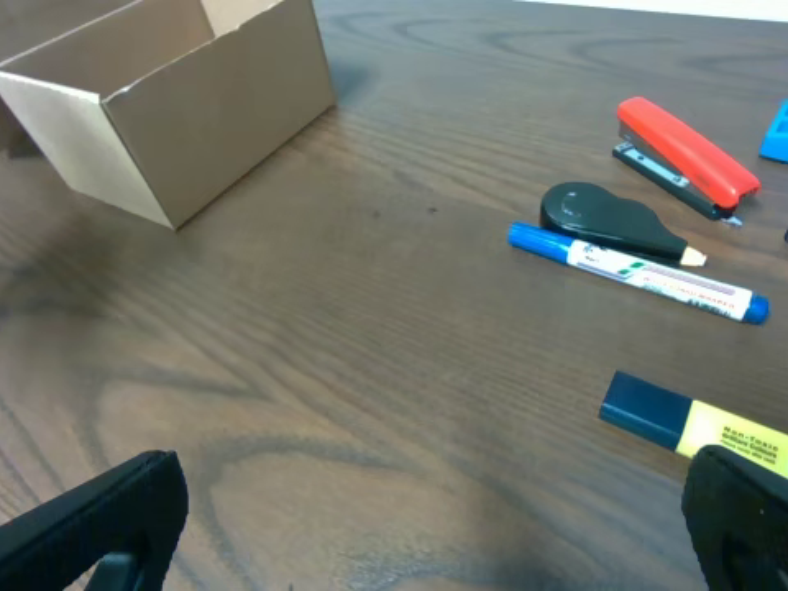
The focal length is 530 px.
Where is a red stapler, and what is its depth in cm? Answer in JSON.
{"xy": [665, 150], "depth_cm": 32.6}
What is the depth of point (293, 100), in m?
0.43
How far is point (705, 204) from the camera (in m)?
0.32
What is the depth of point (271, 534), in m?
0.22
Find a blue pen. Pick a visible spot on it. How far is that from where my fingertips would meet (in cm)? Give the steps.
Where the fingertips would meet: at (427, 488), depth ≈ 9.5 cm
Blue pen: at (734, 302), depth ≈ 26.2 cm
Forward = object depth − fingertip depth = 26.2 − 9.5 = 16.7 cm
Right of the fingertips ≈ 15.2 cm
Down from the fingertips ≈ -3.0 cm
Total distance = √(forward² + right² + down²) = √(16.7² + 15.2² + (-3.0)²) = 22.8 cm
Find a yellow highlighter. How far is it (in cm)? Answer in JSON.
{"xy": [660, 416], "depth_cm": 22.1}
